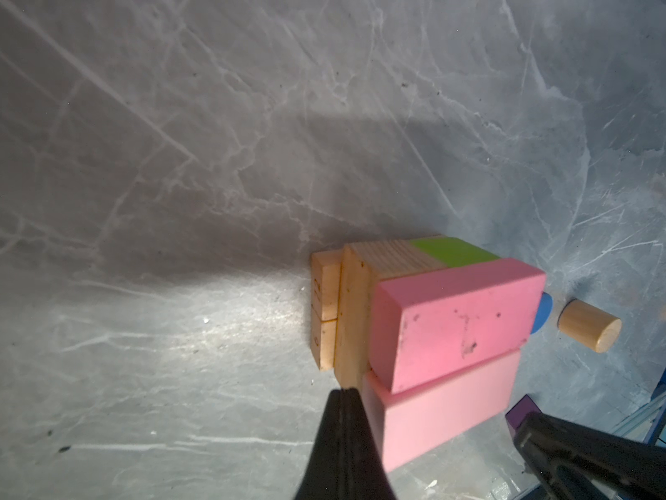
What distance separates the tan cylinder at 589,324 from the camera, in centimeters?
21.3 cm
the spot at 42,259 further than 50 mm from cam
yes
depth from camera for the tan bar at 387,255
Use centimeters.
10.4 cm
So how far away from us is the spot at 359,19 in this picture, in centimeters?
10.1 cm
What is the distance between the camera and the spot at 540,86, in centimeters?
14.2 cm
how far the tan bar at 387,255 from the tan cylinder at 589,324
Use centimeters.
21.9 cm
